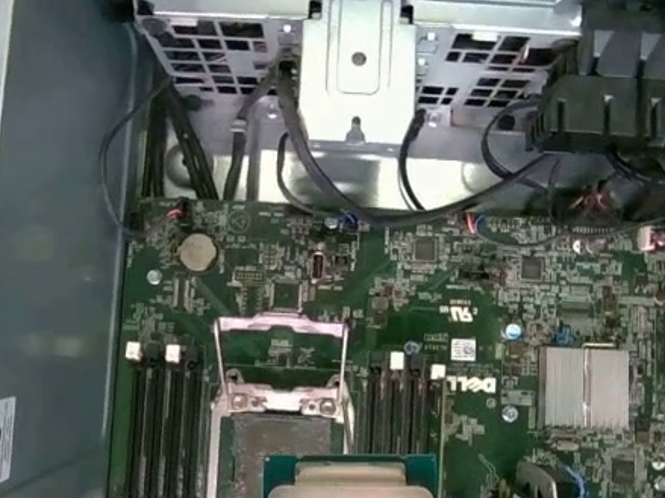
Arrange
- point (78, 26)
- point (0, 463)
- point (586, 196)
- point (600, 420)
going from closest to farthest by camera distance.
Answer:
point (0, 463) < point (78, 26) < point (600, 420) < point (586, 196)

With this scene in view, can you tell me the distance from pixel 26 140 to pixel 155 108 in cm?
13.9

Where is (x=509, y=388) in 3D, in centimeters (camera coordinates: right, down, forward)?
(9.5, 7.5, 31.9)

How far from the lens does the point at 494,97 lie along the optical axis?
335mm

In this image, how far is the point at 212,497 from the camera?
30.5cm

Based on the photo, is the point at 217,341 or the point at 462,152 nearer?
the point at 217,341

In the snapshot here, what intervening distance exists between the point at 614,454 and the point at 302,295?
0.612ft

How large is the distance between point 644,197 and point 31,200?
0.304 metres

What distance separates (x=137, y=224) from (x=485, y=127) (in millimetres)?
193

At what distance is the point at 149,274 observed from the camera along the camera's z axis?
1.059ft

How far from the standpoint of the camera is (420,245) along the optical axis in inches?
13.00

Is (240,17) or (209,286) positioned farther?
(209,286)

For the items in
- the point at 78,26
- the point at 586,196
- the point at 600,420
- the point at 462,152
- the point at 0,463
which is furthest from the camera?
the point at 462,152

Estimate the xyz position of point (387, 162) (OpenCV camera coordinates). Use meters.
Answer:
(0.031, -0.049, 0.352)

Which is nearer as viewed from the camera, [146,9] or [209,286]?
[146,9]

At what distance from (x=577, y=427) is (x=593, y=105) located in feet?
0.538

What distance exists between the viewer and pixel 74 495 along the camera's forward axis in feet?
0.889

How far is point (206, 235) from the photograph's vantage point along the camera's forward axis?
0.324 meters

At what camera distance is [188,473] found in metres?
0.305

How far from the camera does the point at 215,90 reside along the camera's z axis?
13.43 inches

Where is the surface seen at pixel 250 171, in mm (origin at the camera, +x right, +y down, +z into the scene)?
(-47, -44, 349)

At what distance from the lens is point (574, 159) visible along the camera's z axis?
330 millimetres

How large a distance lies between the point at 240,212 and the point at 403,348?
0.115 m
